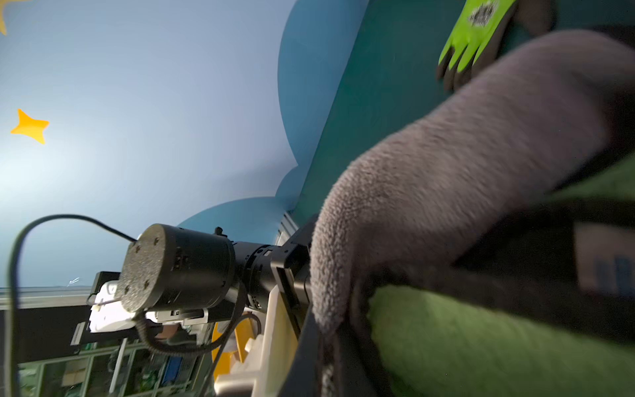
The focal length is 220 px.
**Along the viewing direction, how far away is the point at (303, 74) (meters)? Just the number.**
0.701

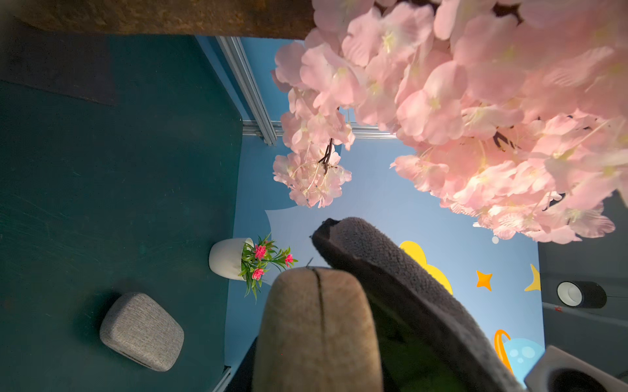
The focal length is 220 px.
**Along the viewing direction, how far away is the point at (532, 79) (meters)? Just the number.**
0.118

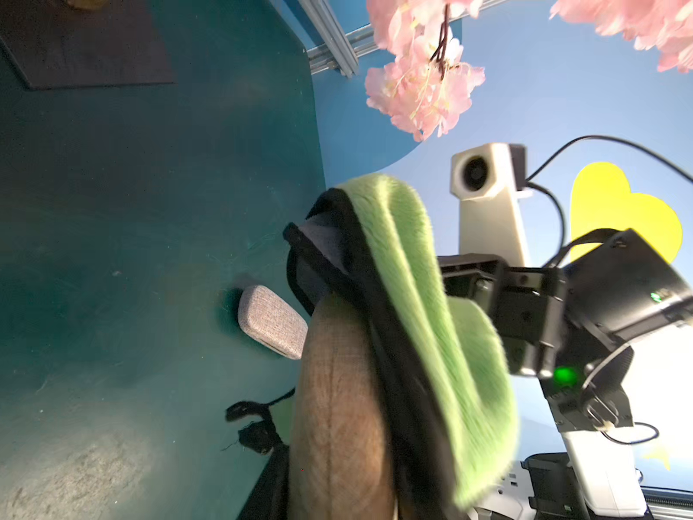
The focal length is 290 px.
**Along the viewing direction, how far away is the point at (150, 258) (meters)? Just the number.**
0.254

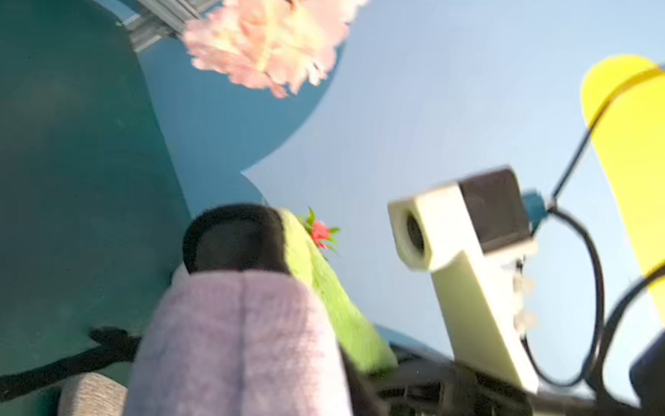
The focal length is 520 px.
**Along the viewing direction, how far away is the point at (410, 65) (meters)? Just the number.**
0.712

